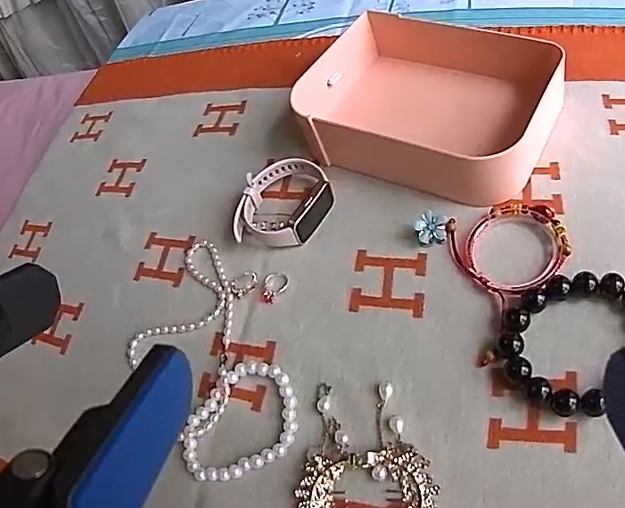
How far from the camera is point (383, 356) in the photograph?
30.3cm

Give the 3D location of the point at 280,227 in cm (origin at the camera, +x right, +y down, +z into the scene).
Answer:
(-2.2, -1.8, 37.0)

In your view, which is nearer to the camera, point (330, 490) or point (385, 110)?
point (330, 490)

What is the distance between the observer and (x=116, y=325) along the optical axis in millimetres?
379

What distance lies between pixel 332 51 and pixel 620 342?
0.298 m

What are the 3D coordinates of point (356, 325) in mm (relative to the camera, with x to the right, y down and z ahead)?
(25, 42, 319)

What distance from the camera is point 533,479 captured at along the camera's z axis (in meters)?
0.237

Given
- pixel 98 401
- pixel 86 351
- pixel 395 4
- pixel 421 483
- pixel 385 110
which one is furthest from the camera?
pixel 395 4

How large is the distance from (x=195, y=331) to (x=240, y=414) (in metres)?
0.069

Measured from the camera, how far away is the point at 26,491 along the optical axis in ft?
0.240

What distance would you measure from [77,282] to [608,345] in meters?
0.384

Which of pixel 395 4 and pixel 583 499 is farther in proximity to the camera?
pixel 395 4

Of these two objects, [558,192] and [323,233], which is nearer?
[558,192]

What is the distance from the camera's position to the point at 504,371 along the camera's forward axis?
274 millimetres

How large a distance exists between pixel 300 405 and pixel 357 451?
4.4cm

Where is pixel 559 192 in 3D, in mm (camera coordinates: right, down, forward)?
(158, -38, 323)

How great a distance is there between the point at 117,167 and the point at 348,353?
30.2cm

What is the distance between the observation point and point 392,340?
30.6cm

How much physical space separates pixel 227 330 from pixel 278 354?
0.040m

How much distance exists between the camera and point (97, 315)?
39.0cm

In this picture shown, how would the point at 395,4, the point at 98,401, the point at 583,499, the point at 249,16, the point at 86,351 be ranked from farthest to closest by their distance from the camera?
the point at 249,16, the point at 395,4, the point at 86,351, the point at 98,401, the point at 583,499

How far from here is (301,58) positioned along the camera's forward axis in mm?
493

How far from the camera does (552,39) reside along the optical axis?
0.405 meters
